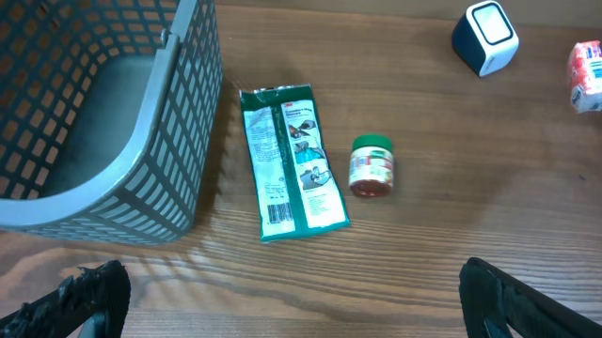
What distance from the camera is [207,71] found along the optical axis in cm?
42.4

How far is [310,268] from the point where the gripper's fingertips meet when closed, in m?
0.373

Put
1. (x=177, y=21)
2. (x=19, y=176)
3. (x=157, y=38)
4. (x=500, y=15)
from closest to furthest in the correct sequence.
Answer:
(x=177, y=21) < (x=19, y=176) < (x=157, y=38) < (x=500, y=15)

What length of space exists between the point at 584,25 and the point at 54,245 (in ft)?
3.795

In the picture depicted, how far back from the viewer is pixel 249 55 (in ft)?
2.095

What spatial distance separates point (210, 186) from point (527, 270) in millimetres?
511

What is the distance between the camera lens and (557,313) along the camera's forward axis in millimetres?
63

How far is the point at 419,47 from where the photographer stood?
0.666 metres

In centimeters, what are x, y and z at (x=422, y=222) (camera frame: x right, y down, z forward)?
(19.4, 8.5, 48.7)

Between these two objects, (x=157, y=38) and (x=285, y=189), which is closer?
(x=285, y=189)

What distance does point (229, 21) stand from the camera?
26.97 inches

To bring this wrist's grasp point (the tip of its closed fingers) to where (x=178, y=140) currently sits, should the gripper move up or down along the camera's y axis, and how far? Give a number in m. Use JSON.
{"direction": "up", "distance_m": 0.065}

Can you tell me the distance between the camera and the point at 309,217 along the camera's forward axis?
0.470 metres

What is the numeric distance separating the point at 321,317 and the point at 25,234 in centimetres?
46.2

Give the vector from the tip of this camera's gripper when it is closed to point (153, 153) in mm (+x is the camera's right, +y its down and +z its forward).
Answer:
(-129, -48, 173)

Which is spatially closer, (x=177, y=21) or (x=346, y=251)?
(x=177, y=21)

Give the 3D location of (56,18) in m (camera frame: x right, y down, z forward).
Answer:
(-0.383, -0.237, 0.472)

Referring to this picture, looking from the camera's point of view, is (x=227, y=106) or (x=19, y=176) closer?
(x=19, y=176)

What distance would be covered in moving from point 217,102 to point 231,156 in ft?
0.316

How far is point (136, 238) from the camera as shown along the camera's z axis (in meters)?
0.369

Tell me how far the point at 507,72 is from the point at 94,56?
2.710 feet

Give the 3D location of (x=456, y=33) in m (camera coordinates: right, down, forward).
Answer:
(0.325, -0.286, 0.634)

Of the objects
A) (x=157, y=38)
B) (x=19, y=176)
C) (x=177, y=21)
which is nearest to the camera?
(x=177, y=21)

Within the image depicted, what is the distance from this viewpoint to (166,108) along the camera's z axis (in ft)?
0.911

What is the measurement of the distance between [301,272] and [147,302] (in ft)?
0.718

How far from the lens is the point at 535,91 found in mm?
619

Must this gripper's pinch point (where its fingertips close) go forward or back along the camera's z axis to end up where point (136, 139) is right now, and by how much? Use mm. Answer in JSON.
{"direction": "forward", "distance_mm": 117}
